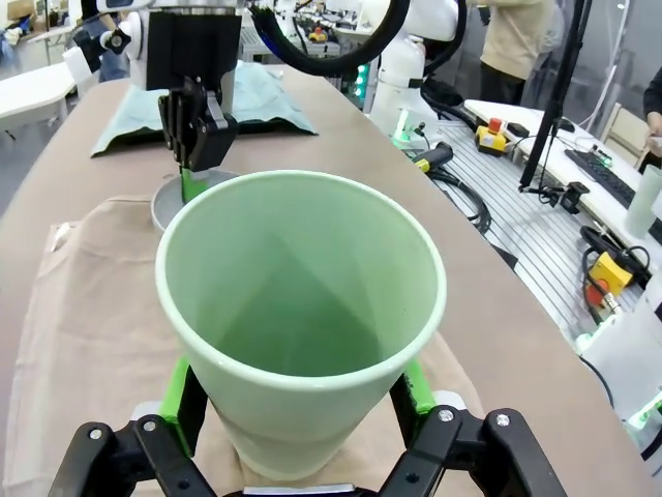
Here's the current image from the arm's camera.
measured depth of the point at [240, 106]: 64.2 centimeters.
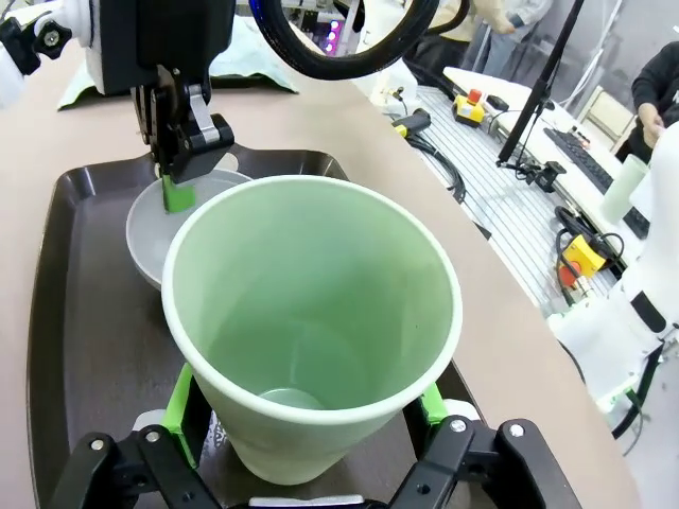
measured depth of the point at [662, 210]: 31.6 centimeters.
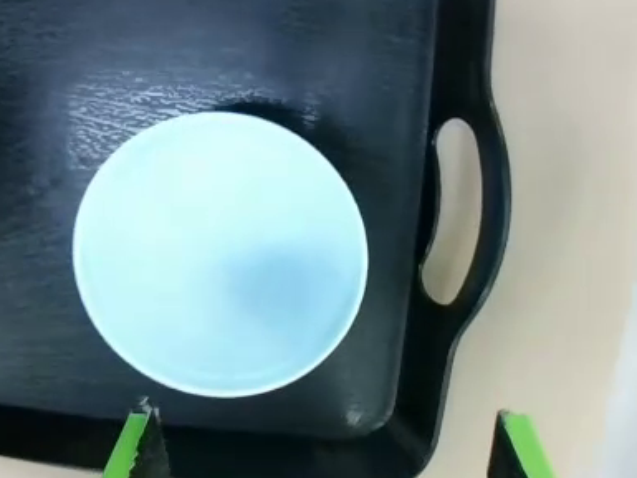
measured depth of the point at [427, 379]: 28.3 centimeters.
